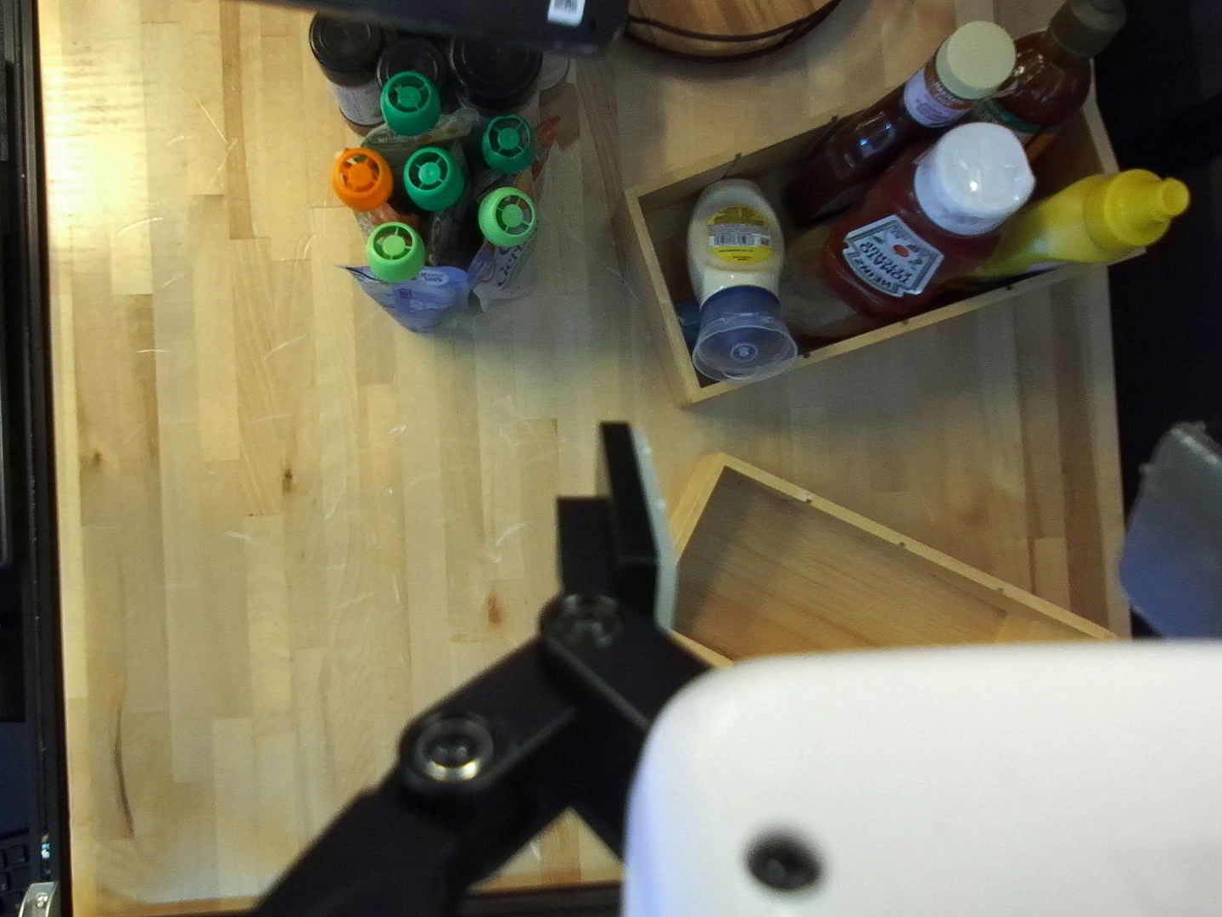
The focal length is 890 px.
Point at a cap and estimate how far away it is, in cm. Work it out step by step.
Location: (972, 177)
Edges: (940, 139), (1007, 218)
Size in the image = √((1007 - 940)² + (218 - 139)²) = 104 px
Real size ≈ 5.1 cm
Distance = focal length × real size / size in the image = 890 × 5.1 / 104 = 43.6 cm
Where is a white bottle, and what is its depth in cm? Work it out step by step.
Location: (746, 351)
Edges: (692, 286), (779, 275)
Size in the image = √((779 - 692)² + (286 - 275)²) = 88 px
Real size ≈ 5.3 cm
Distance = focal length × real size / size in the image = 890 × 5.3 / 88 = 53.6 cm
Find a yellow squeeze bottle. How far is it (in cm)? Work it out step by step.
Location: (1096, 221)
Edges: (1071, 184), (1084, 262)
Size in the image = √((1084 - 1071)² + (262 - 184)²) = 79 px
Real size ≈ 4.3 cm
Distance = focal length × real size / size in the image = 890 × 4.3 / 79 = 48.4 cm
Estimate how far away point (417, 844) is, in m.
0.09
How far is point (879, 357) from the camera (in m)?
0.65
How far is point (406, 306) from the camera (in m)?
0.57
